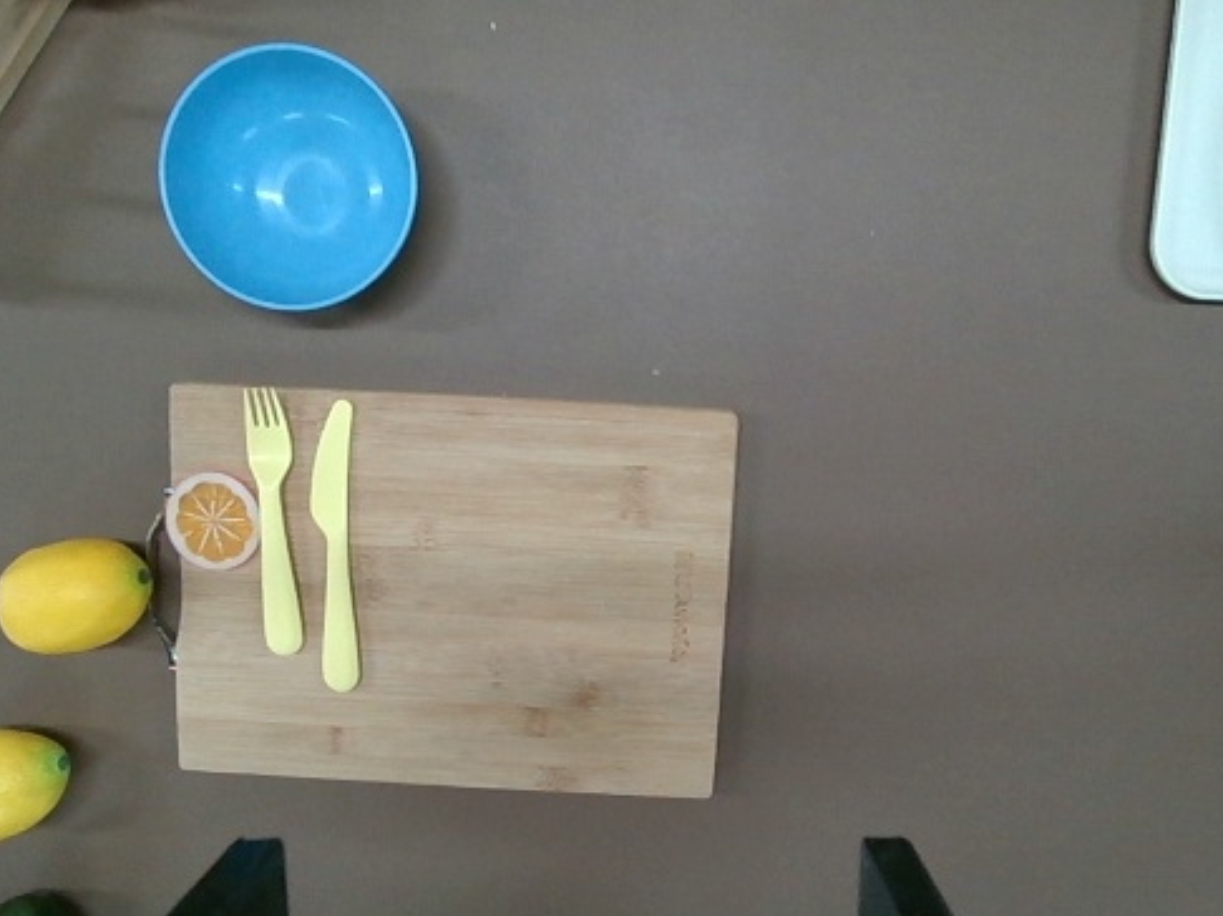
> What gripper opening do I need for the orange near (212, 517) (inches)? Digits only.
2.1
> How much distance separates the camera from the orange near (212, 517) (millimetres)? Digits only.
566
